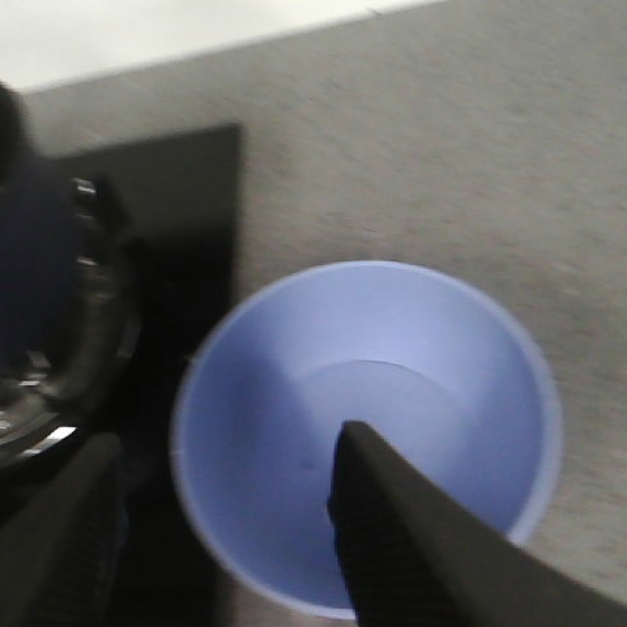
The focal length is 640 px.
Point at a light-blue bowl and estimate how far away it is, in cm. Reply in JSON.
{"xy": [388, 345], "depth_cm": 32.0}
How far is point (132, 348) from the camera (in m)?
0.385
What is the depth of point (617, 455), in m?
0.294
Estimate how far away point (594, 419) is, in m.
0.304
